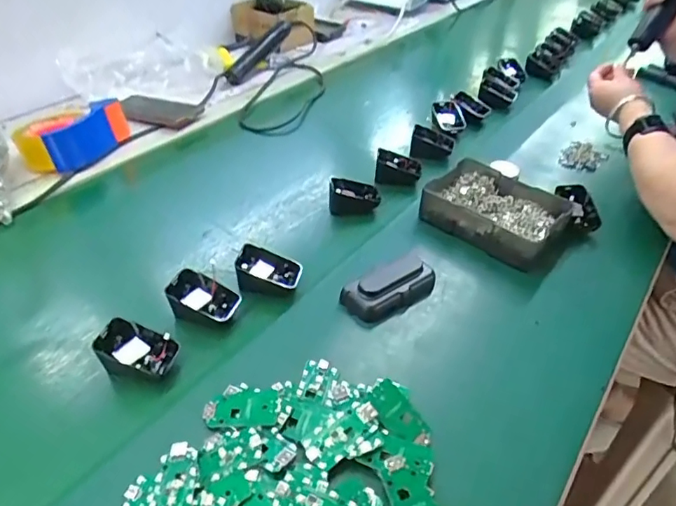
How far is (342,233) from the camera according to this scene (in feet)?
2.27

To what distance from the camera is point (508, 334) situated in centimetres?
56.0

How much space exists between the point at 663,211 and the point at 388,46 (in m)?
0.87

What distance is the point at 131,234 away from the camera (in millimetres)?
930

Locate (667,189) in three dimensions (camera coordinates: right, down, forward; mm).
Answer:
(397, -77, 634)

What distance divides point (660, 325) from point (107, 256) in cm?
88.9

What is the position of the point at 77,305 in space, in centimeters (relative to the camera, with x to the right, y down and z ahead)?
(-44.0, 8.9, 89.2)

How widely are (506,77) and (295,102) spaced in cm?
44.8

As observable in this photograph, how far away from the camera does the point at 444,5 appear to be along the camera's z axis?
1599 millimetres

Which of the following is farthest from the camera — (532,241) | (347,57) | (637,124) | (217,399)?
(347,57)

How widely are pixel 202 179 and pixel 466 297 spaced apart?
0.57 m

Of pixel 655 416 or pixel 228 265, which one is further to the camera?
pixel 655 416

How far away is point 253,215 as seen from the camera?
0.70 meters

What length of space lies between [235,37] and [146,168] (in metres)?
0.55

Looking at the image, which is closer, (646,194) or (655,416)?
(646,194)

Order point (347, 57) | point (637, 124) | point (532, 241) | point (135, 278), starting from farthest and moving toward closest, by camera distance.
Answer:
point (347, 57)
point (135, 278)
point (637, 124)
point (532, 241)

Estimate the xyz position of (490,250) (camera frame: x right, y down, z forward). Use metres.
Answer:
(0.188, -0.003, 0.648)

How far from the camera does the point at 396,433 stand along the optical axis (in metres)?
0.43

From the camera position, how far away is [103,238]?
90.0 cm

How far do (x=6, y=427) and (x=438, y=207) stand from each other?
32.49 inches

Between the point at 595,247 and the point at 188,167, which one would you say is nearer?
the point at 595,247

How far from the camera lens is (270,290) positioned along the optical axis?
573mm

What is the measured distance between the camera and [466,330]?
0.56 meters
